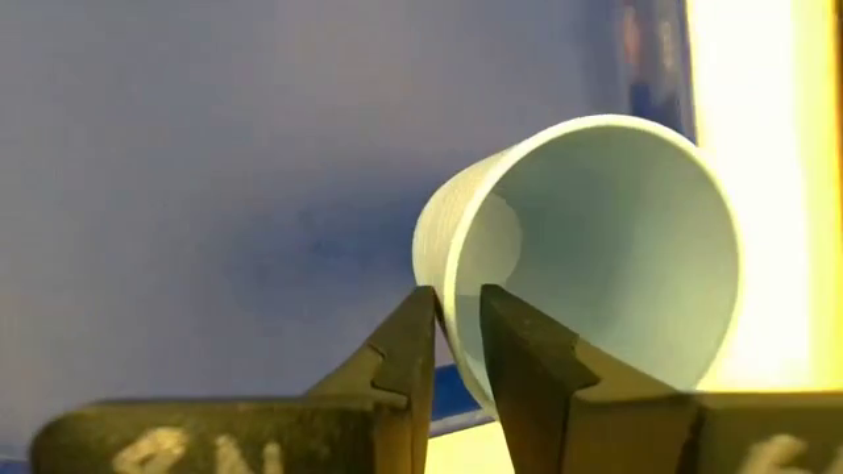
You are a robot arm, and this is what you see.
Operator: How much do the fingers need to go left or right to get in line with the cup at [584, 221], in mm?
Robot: 44 millimeters right
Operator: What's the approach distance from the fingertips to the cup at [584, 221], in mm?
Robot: approximately 41 millimeters
